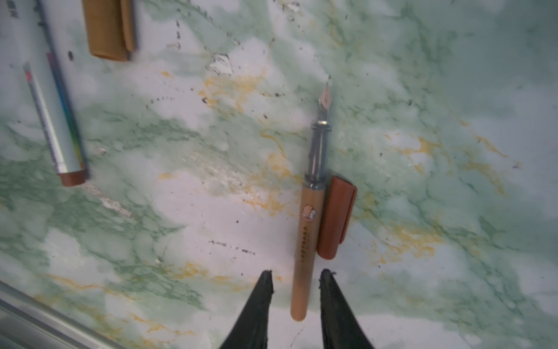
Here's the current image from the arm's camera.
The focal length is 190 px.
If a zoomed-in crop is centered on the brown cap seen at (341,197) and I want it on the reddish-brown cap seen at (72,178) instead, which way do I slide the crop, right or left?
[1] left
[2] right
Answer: 1
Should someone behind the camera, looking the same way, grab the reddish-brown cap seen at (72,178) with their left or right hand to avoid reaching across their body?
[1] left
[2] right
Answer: 1
